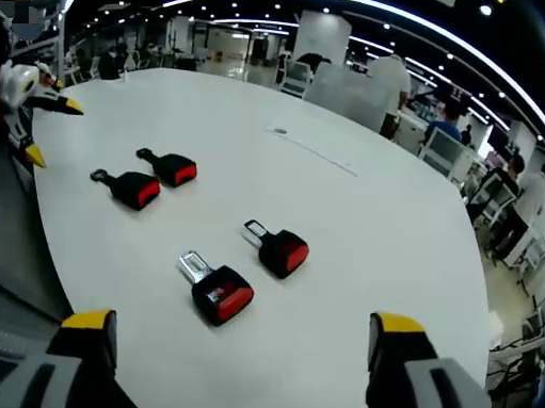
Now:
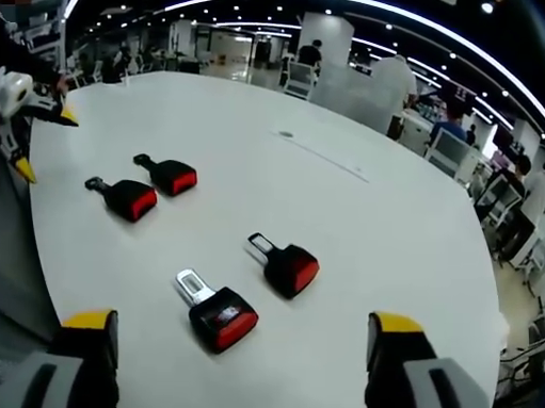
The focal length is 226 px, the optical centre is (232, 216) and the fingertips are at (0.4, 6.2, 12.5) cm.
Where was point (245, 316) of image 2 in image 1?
[243, 291]
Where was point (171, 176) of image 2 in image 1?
[173, 168]
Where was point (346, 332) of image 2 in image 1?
[335, 313]
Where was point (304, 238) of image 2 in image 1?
[296, 226]
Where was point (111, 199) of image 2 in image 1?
[117, 190]
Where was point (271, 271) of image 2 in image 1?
[265, 253]
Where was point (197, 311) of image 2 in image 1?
[198, 288]
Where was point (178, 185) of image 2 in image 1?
[180, 177]
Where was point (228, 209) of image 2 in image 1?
[226, 199]
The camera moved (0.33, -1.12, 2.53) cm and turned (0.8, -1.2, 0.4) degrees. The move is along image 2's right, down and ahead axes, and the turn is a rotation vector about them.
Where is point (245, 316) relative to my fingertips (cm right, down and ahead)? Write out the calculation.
Same point in image 1: (243, 291)
Lens distortion: too large to triangulate
Depth ≈ 18.1 cm
Right of the camera ≈ 1.2 cm
Down from the camera ≈ 8.6 cm
From the fingertips = (right, down, depth) - fingertips = (1.2, 8.6, 18.1) - (0.4, 6.2, 12.5) = (0.8, 2.4, 5.6) cm
If I closed now, would that point be between the fingertips? no
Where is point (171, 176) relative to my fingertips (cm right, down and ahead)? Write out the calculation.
Same point in image 1: (173, 168)
Lens distortion: small
With the camera's turn undone = (173, 168) rotated by (-0.8, 1.2, -0.4) degrees = (178, 172)
Shift in x = 178 - 171 = 7 px, too small to triangulate
Depth ≈ 31.4 cm
Right of the camera ≈ -8.8 cm
Down from the camera ≈ -5.9 cm
From the fingertips = (right, down, depth) - fingertips = (-8.8, -5.9, 31.4) - (0.4, 6.2, 12.5) = (-9.2, -12.1, 18.9) cm
If I closed now, would that point be between the fingertips? no
